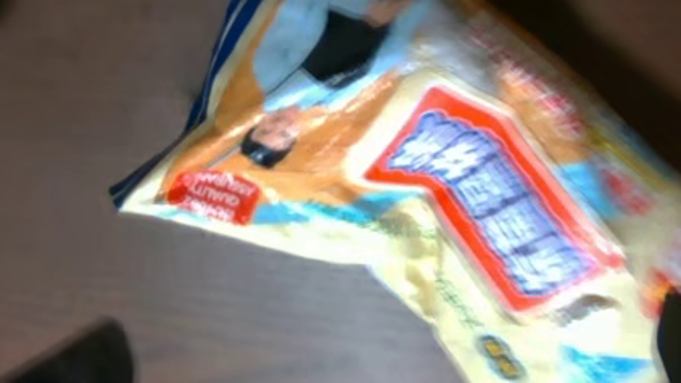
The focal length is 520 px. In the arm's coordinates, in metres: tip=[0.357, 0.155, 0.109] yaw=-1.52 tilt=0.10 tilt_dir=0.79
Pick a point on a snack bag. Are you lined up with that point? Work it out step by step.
Snack bag: at (401, 147)
Where the gripper would land: (394, 181)
Offset right in the picture ≈ 0.002 m
Offset up in the picture ≈ 0.012 m
Picture right, in the arm's axes = (cos(yaw), sin(yaw)) = (cos(-1.52), sin(-1.52)) = (0.051, -0.999)
Picture up, in the arm's axes = (-sin(yaw), cos(yaw)) = (0.999, 0.051)
Move = offset right × picture right + offset up × picture up = 0.002 × (0.051, -0.999) + 0.012 × (0.999, 0.051) = (0.012, -0.001) m
Goal = tip + move = (0.357, 0.155) + (0.012, -0.001) = (0.369, 0.154) m
Distance to move = √(0.012² + (-0.001)²) = 0.012 m
Lined up (within 0.02 m)? 0.012 < 0.02, so yes
